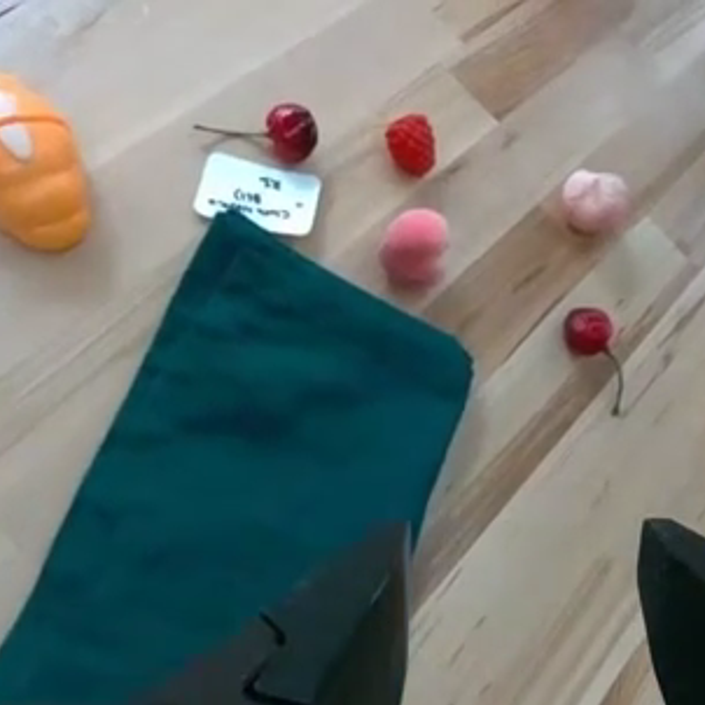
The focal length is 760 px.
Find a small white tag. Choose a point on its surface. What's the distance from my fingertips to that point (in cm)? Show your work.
Where the fingertips would meet: at (539, 559), depth ≈ 11.0 cm
Small white tag: at (269, 194), depth ≈ 33.4 cm
Ahead = object depth - fingertip depth = 33.4 - 11.0 = 22.4 cm
Right of the fingertips ≈ -9.8 cm
Down from the fingertips ≈ -12.2 cm
Total distance = √(ahead² + right² + down²) = √(22.4² + (-9.8)² + (-12.2)²) = 27.3 cm
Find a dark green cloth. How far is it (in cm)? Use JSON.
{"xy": [274, 444], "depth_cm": 29.7}
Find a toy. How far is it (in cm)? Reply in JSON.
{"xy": [10, 141], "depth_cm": 27.0}
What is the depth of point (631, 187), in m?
0.419
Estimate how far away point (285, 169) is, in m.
0.343
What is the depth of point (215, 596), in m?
0.272
